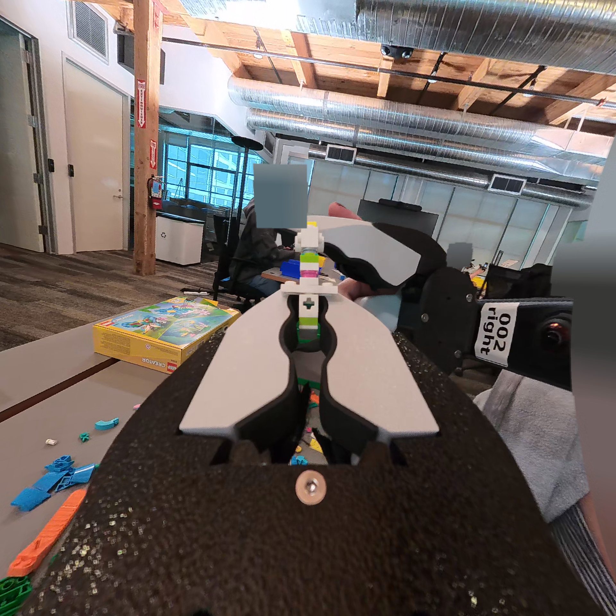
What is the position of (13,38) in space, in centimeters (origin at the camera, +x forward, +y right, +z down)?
(280.9, -319.6, -293.1)

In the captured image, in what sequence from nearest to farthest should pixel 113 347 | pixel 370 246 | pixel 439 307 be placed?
pixel 370 246, pixel 439 307, pixel 113 347

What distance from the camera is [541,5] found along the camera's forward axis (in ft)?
5.558

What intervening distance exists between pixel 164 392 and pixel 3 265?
4.222 m

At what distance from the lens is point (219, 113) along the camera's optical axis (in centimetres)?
417.0

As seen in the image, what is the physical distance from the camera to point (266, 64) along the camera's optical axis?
14.178ft

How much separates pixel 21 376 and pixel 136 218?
346.3 centimetres

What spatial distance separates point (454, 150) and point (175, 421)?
19.103 ft

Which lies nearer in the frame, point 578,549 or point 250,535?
point 250,535

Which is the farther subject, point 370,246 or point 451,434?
point 370,246

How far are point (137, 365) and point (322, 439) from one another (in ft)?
1.262

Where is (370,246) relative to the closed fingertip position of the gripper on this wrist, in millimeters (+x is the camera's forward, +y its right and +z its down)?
(6, 36, -26)

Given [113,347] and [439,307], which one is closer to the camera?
[439,307]

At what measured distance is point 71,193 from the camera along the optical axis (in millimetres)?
3557

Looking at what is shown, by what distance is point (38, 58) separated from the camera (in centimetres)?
289.3

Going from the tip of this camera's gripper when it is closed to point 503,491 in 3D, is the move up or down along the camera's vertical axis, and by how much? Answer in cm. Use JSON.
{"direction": "down", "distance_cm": 4.7}

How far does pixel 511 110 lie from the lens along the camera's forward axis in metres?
4.152

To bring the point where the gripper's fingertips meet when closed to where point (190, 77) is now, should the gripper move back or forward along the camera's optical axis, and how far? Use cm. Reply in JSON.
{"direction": "forward", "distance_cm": 384.2}

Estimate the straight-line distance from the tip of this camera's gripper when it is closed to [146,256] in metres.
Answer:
3.891

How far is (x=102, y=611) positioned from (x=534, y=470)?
0.304 meters

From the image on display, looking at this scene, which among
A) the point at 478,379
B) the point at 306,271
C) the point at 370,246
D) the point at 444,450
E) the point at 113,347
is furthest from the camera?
the point at 478,379

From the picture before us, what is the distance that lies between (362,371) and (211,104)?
533.2cm

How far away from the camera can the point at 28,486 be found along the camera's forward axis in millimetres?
277

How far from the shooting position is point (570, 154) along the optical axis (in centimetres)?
381.1

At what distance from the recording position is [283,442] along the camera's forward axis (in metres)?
0.361

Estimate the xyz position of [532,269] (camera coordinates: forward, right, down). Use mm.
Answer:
(2075, 1804, -308)

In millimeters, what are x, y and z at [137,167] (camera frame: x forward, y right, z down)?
(3049, -2012, -1660)
